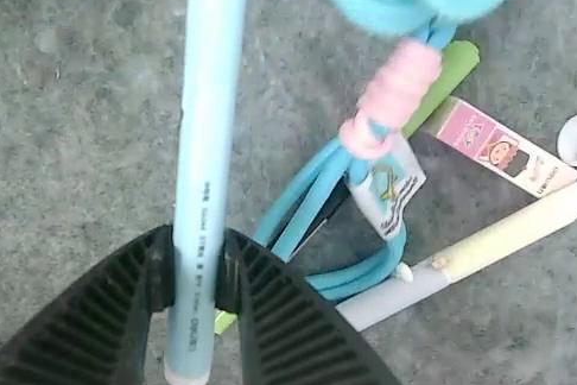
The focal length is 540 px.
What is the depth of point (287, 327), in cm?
9.9
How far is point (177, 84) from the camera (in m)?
0.190
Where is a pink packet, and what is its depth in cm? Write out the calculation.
Position in the image: (456, 124)
Opposite edges: (436, 111), (562, 187)
Size in the image = √((562 − 436)² + (187 − 111)²) = 147 px
Physical size ≈ 5.5 cm
Depth = focal length × physical size / size in the image = 540 × 5.5 / 147 = 20.2 cm
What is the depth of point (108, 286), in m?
0.106
